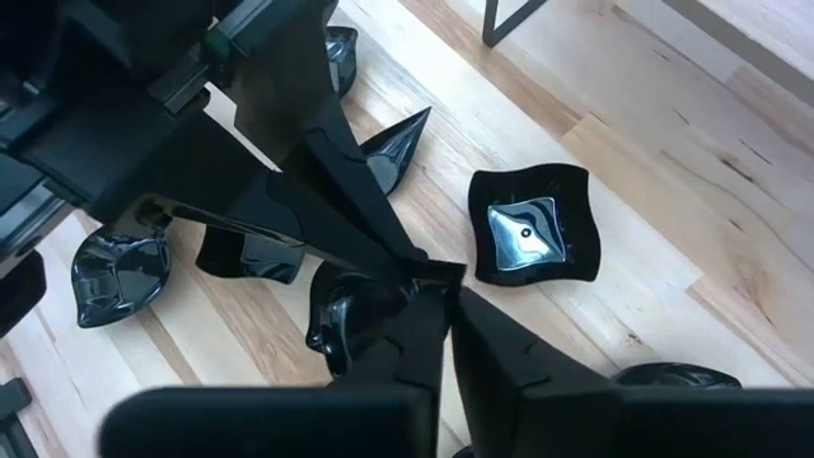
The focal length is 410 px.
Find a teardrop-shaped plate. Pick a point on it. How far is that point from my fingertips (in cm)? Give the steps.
Where the fingertips would meet: at (446, 301), depth ≈ 10.9 cm
Teardrop-shaped plate: at (120, 269), depth ≈ 34.4 cm
Ahead = object depth − fingertip depth = 34.4 − 10.9 = 23.5 cm
Right of the fingertips ≈ -25.3 cm
Down from the fingertips ≈ 1.3 cm
Total distance = √(ahead² + right² + down²) = √(23.5² + (-25.3)² + 1.3²) = 34.6 cm
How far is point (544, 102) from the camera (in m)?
0.35
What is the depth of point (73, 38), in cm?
7.9
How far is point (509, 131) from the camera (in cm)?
35.0
